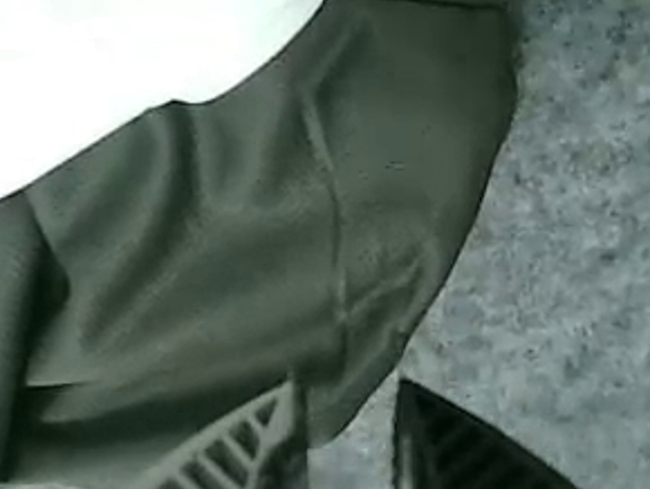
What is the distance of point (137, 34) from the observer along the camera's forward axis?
15.6 cm

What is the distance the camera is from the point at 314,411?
0.613 feet

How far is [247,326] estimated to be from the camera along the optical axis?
183 millimetres

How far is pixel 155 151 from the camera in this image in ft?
0.558

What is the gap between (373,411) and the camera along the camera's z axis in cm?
22.0

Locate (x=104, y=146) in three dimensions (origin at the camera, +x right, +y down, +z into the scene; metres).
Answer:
(-0.036, -0.016, 0.171)

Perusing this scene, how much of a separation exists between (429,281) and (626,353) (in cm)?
5.6

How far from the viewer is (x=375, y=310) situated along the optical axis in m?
0.185

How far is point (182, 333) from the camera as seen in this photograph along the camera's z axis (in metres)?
0.181

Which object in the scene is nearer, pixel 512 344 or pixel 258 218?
pixel 258 218

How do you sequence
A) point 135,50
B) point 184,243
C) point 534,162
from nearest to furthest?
point 135,50, point 184,243, point 534,162

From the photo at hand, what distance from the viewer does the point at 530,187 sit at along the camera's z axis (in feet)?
0.659

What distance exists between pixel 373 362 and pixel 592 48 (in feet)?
0.239

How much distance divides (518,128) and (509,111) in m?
0.019

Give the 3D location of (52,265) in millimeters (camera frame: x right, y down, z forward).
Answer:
(-47, 4, 179)

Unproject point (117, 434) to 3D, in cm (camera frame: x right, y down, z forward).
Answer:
(-3.9, 3.5, 19.2)

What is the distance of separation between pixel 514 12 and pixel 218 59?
61mm

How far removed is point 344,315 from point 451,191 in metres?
0.030

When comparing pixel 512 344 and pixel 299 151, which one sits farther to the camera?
pixel 512 344

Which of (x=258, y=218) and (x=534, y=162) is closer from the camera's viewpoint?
(x=258, y=218)

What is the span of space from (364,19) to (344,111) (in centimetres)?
1.6

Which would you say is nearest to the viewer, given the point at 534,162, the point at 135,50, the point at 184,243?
the point at 135,50

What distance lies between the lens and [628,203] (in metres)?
0.200
